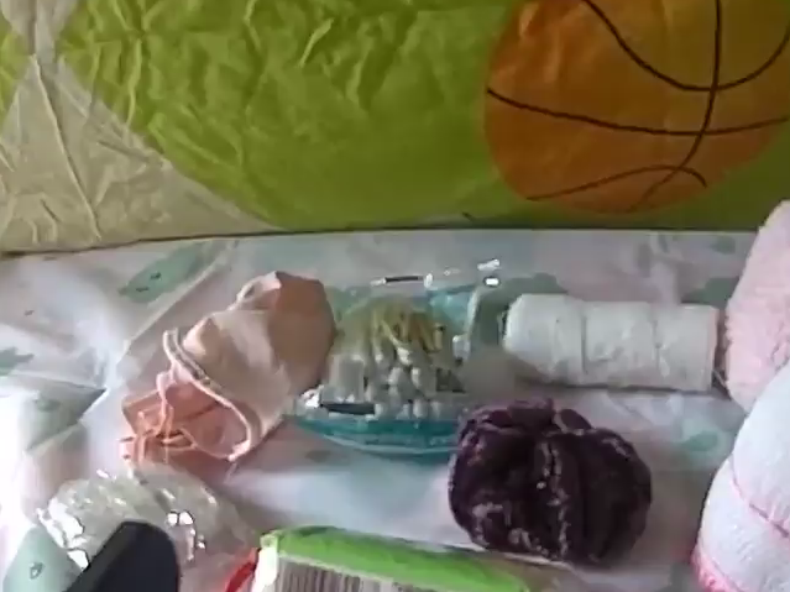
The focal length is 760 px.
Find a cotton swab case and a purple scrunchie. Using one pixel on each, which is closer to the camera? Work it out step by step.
Cotton swab case: at (390, 380), depth ≈ 25.8 cm
Purple scrunchie: at (550, 478), depth ≈ 20.3 cm
Compare the depths: 20.3 < 25.8
Answer: purple scrunchie
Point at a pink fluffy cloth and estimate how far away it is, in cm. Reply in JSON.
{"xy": [785, 297], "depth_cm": 22.5}
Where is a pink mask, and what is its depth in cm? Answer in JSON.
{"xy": [235, 386], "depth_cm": 26.6}
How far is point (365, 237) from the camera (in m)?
0.412
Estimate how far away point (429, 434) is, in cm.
24.8
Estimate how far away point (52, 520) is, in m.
0.211
